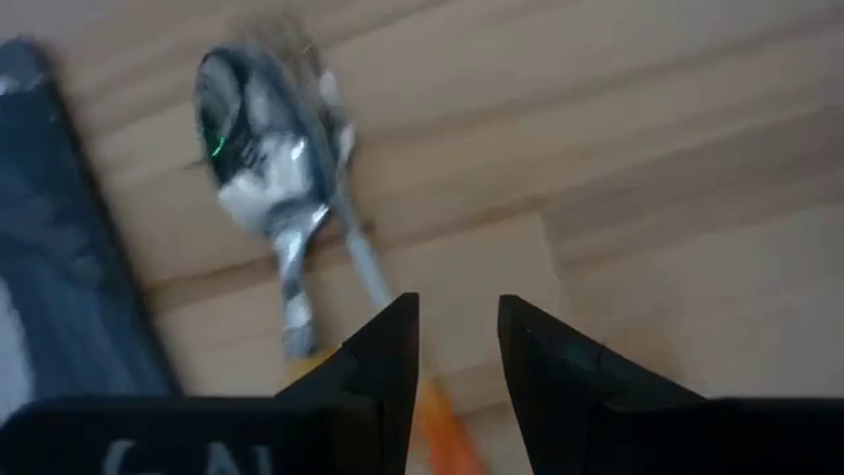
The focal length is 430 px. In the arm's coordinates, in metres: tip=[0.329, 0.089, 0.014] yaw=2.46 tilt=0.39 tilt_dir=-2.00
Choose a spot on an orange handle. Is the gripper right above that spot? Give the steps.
Orange handle: at (446, 429)
Going straight down, the gripper lands at: (465, 305)
Offset right in the picture ≈ -0.007 m
Offset up in the picture ≈ -0.039 m
Picture right, in the arm's axes = (cos(yaw), sin(yaw)) = (cos(2.46), sin(2.46)) = (-0.777, 0.630)
Picture up, in the arm's axes = (-sin(yaw), cos(yaw)) = (-0.630, -0.777)
Move = offset right × picture right + offset up × picture up = -0.007 × (-0.777, 0.630) + (-0.039) × (-0.630, -0.777) = (0.030, 0.026) m
Target = tip + move = (0.329, 0.089) + (0.030, 0.026) = (0.359, 0.115) m
Length of the move = √(0.030² + 0.026²) = 0.040 m
Lined up (within 0.02 m)? 0.040 ≥ 0.02, so no
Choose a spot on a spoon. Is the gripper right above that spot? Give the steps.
Spoon: at (257, 145)
Going straight down, the gripper lands at: (465, 305)
Offset right in the picture ≈ -0.060 m
Offset up in the picture ≈ 0.048 m
Picture right, in the arm's axes = (cos(yaw), sin(yaw)) = (cos(2.46), sin(2.46)) = (-0.777, 0.630)
Picture up, in the arm's axes = (-sin(yaw), cos(yaw)) = (-0.630, -0.777)
Move = offset right × picture right + offset up × picture up = -0.060 × (-0.777, 0.630) + 0.048 × (-0.630, -0.777) = (0.016, -0.075) m
Target = tip + move = (0.329, 0.089) + (0.016, -0.075) = (0.345, 0.014) m
Length of the move = √(0.016² + (-0.075)²) = 0.077 m
Lined up (within 0.02 m)? 0.077 ≥ 0.02, so no
